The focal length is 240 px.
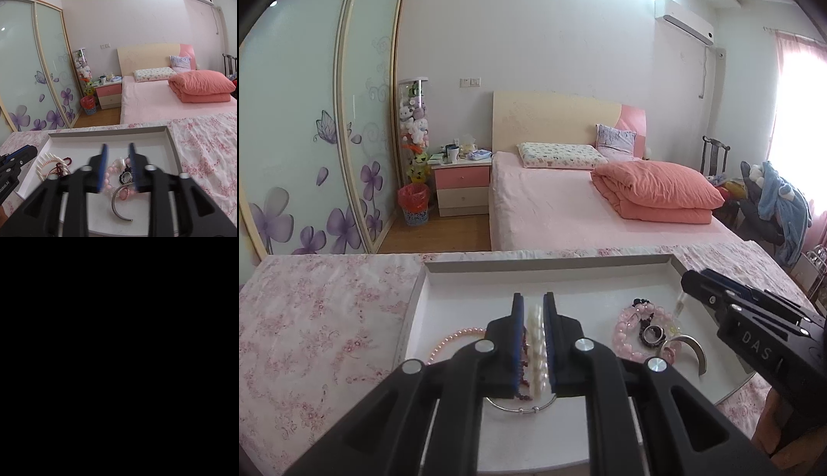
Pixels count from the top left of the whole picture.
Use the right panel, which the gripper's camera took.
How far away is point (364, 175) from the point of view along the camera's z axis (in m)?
1.250

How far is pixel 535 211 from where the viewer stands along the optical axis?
111.0cm

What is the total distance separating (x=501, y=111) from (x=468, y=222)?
3.175 feet

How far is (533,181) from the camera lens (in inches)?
56.36

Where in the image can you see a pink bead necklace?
(454, 338)

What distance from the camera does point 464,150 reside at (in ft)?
5.931

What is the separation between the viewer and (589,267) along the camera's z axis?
0.912 feet

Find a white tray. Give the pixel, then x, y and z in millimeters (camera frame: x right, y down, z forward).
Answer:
(553, 267), at (24, 34, 272)

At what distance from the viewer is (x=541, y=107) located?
5.931 feet

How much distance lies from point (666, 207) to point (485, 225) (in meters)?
1.272

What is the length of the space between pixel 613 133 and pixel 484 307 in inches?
82.23

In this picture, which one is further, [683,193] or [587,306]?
[683,193]

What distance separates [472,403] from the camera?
0.168 ft

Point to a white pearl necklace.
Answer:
(540, 348)

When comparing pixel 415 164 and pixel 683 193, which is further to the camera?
pixel 415 164

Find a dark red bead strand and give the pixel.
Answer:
[523, 365]

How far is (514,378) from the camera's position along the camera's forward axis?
0.066 metres

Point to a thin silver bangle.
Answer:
(521, 410)

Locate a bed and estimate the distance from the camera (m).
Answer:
[573, 207], 1.171 m

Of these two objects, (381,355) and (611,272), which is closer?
(381,355)

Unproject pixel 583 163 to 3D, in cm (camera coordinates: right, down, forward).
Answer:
(37.5, -55.2, 166.4)

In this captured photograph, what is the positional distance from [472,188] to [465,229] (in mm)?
332

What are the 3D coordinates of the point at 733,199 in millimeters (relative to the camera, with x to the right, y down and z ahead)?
(1844, -369, 1577)
